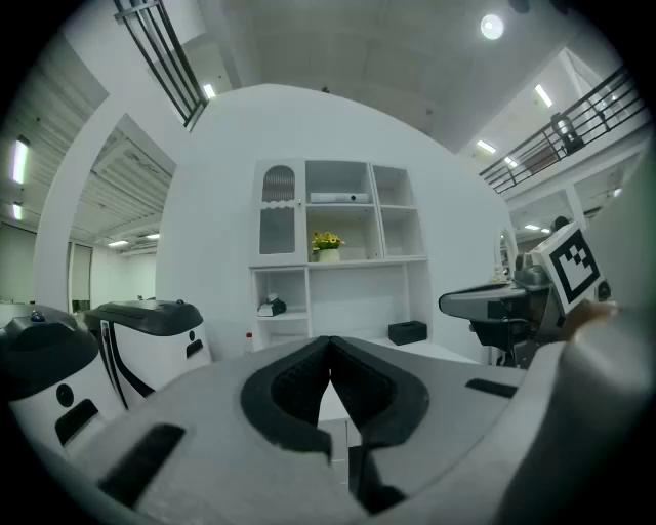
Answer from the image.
> Tell me the distance from the camera to the spot at (216, 351). Measure in centimeters.
86.7
> Figure out whether the spot at (323, 213) or the spot at (291, 132) is nearer the camera.
spot at (323, 213)
> How much distance separates the camera from the spot at (438, 196)? Measure in centimeters.
102.3
> Does the spot at (444, 298) or the spot at (373, 180) sit farther from the camera?
spot at (373, 180)
> How far back from the lens is the spot at (316, 246)? Measure in centimeters.
82.7
> If I drew a straight line from the spot at (444, 298) to the spot at (291, 132), how long would it be? Measure in centimeters.
162.1
> Estimate, in the real 3D scene, the distance from the spot at (373, 180) to the spot at (316, 246). Measure in centimeters.
53.6
